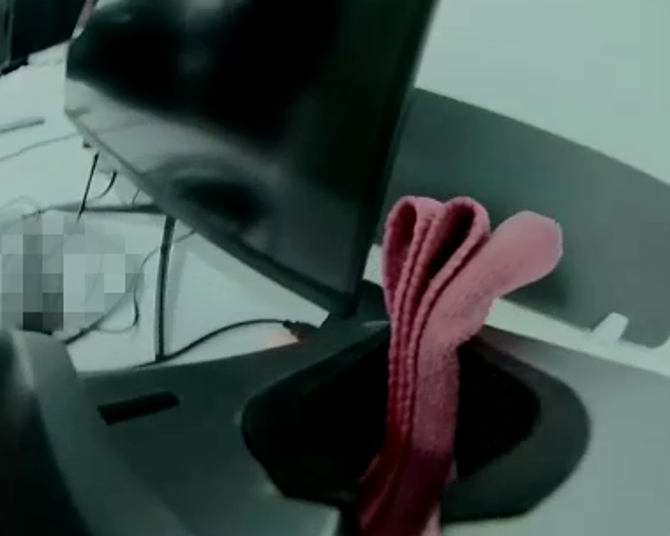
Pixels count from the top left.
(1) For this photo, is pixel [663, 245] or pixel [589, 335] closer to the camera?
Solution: Pixel [663, 245] is closer.
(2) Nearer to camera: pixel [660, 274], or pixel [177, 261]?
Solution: Pixel [660, 274].
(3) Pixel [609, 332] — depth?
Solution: I'd estimate 263 millimeters.
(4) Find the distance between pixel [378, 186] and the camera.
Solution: Close to 130 millimeters.
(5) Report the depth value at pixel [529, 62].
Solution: Depth: 227 millimeters.
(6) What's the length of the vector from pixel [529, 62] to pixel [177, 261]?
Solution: About 688 millimeters apart.
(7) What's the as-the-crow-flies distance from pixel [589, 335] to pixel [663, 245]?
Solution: It comes to 173 millimeters.
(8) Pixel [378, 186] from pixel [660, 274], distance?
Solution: About 437 millimeters apart.
